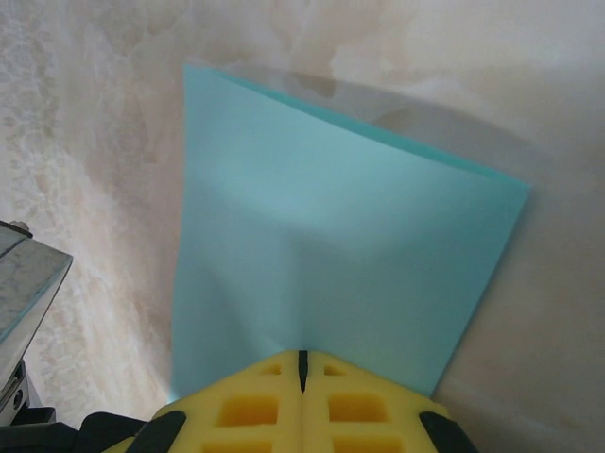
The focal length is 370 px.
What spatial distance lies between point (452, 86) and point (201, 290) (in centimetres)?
10.2

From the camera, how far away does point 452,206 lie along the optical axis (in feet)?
0.21

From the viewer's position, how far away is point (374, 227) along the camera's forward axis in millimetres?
76

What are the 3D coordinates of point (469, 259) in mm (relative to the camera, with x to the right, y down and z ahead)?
(29, 5, 63)

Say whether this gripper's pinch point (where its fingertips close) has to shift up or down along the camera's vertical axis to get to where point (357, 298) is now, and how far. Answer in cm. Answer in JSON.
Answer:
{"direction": "up", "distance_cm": 2.0}

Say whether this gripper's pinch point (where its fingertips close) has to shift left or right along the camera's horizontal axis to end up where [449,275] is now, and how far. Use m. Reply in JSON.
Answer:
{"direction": "right", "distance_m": 0.026}

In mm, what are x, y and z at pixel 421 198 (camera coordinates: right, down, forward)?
(22, -6, 68)

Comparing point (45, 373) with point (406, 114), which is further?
point (45, 373)

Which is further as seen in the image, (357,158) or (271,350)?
(271,350)

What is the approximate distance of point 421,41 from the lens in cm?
6.3

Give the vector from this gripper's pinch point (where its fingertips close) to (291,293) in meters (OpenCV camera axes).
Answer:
(-0.003, -0.019, 0.003)

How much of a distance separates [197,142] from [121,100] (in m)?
0.06

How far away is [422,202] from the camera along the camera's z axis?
2.67 inches

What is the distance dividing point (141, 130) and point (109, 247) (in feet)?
0.26

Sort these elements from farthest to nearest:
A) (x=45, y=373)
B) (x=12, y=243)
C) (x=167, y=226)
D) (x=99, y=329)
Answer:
1. (x=45, y=373)
2. (x=99, y=329)
3. (x=167, y=226)
4. (x=12, y=243)

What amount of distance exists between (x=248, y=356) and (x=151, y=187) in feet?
0.25

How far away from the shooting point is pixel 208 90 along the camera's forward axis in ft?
0.35

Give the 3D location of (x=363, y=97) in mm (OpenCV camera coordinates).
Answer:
(12, -26, 73)

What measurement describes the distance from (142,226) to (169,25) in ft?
0.26

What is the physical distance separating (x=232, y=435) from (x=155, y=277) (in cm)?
11.2

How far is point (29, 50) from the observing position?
0.24 meters

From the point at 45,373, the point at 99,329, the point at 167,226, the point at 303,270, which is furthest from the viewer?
the point at 45,373

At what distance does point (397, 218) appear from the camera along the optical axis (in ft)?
0.24

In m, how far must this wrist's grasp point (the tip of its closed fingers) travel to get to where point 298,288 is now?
0.02

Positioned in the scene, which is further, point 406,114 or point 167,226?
point 167,226

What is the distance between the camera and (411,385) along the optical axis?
0.08 meters

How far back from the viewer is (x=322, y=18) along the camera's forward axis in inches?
3.01
